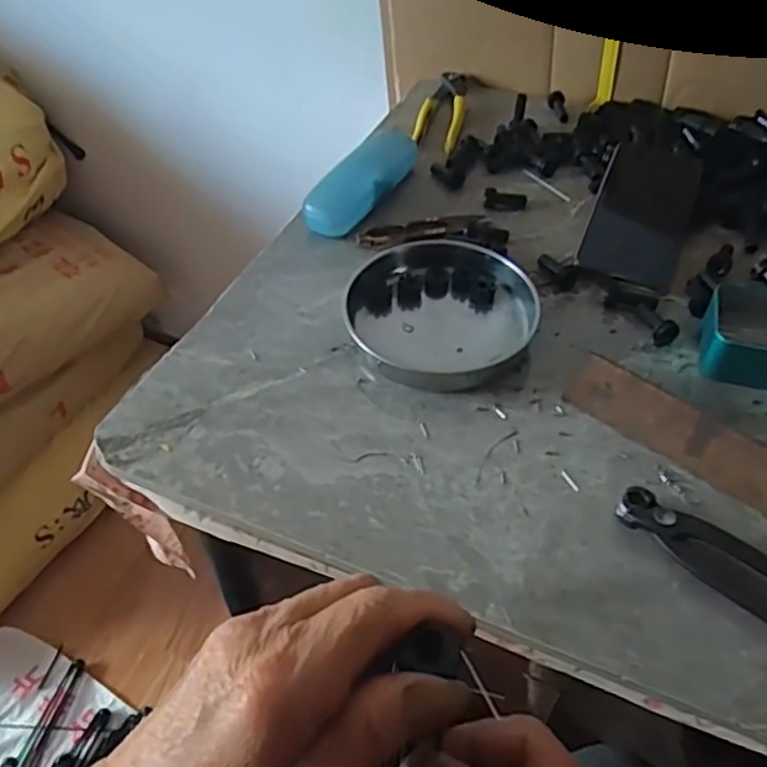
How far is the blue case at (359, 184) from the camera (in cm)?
63.5
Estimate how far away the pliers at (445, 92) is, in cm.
74.5
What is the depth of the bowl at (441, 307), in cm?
51.5
